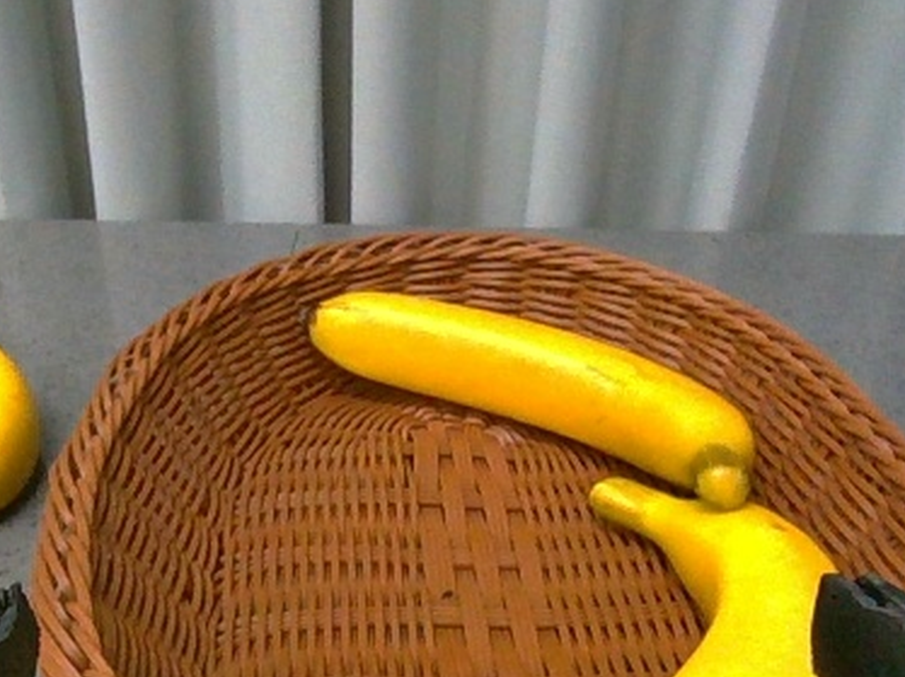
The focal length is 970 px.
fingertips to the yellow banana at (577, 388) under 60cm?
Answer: yes
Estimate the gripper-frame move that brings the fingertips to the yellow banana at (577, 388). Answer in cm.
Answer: right: 8.8cm, then down: 11.1cm, then forward: 23.7cm
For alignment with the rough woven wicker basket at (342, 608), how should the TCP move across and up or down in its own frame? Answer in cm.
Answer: left: 0.1cm, then down: 14.4cm
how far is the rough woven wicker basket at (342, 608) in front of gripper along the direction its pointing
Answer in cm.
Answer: approx. 15.4cm
